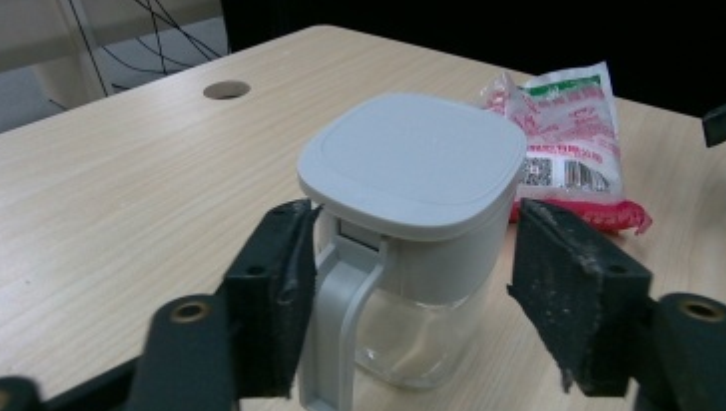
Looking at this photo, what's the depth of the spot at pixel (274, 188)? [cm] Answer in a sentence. Looking through the camera, the spot at pixel (274, 188) is about 32.9 cm away.
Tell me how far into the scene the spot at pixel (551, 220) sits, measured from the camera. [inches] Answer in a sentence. Looking through the camera, the spot at pixel (551, 220) is about 3.4 in away.
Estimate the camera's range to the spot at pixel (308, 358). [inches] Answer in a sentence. Along the camera's viewing axis, the spot at pixel (308, 358) is 6.2 in out.
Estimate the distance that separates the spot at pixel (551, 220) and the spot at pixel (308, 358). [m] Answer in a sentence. The vector from the spot at pixel (551, 220) to the spot at pixel (308, 358) has a length of 0.105 m.
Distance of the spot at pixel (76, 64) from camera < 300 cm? yes
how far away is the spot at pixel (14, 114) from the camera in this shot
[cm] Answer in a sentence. From where the picture was taken, the spot at pixel (14, 114) is about 172.5 cm away.
